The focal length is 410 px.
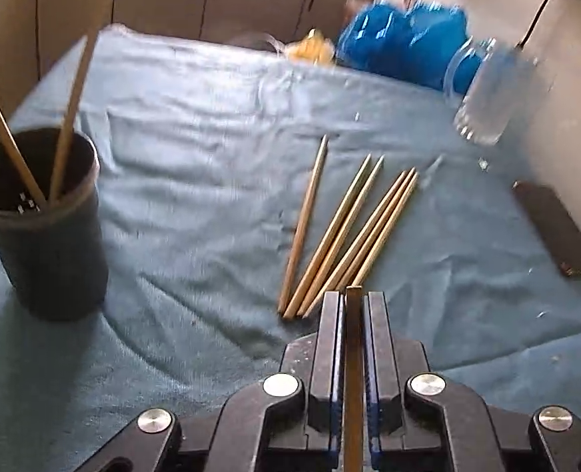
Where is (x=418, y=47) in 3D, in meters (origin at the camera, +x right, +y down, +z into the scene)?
(0.256, -0.386, 0.748)

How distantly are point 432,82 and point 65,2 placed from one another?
1408 mm

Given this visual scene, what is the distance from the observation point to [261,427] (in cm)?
7.2

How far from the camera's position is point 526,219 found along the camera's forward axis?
451mm

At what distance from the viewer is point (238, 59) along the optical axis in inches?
22.27

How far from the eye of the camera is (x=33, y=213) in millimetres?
180

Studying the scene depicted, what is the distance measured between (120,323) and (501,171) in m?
0.507

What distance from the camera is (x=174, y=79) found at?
19.17 inches

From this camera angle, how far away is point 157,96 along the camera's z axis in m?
0.452

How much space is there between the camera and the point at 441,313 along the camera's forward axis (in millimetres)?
323

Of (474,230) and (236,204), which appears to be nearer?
(236,204)

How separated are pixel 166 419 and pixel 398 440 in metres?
0.046

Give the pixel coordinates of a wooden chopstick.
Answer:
[350,453]

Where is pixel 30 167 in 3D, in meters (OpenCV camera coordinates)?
(-0.171, -0.039, 0.224)

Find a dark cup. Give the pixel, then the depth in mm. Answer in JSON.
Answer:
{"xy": [42, 243], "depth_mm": 192}

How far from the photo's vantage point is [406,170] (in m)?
0.460

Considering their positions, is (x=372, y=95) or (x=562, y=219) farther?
(x=372, y=95)

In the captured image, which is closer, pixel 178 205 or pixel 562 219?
pixel 178 205

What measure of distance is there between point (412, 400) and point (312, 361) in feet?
0.083
